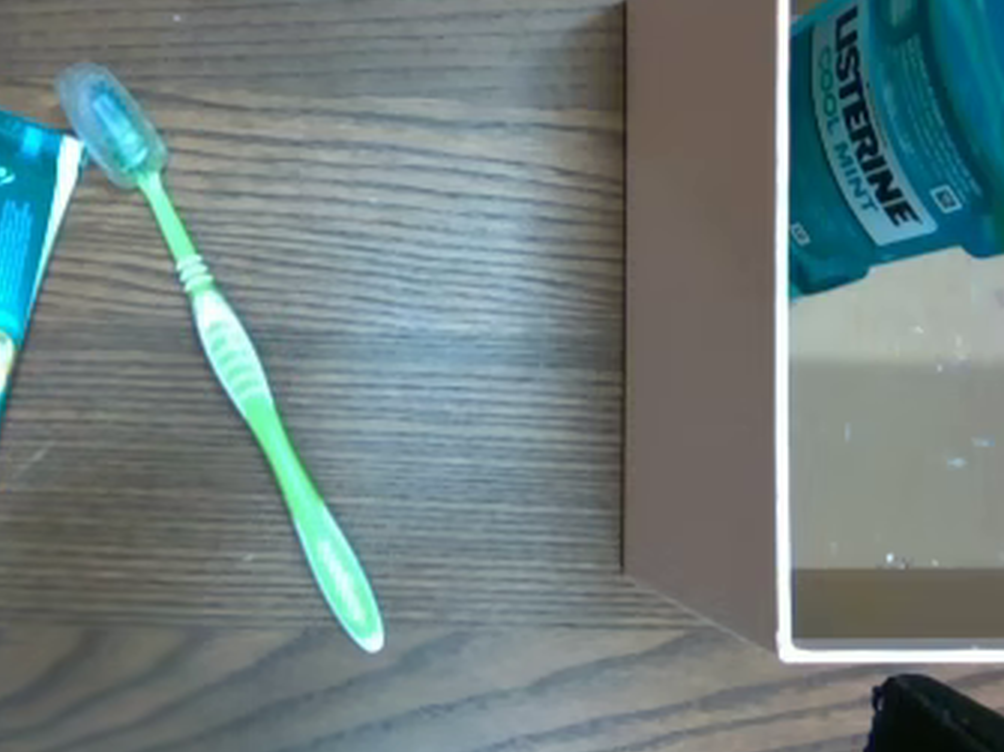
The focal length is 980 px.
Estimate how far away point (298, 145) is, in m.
0.299
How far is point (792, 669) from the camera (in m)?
0.308
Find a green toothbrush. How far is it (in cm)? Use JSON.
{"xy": [118, 136], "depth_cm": 27.3}
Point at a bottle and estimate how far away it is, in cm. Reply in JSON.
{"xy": [990, 61], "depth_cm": 18.6}
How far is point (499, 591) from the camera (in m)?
0.299
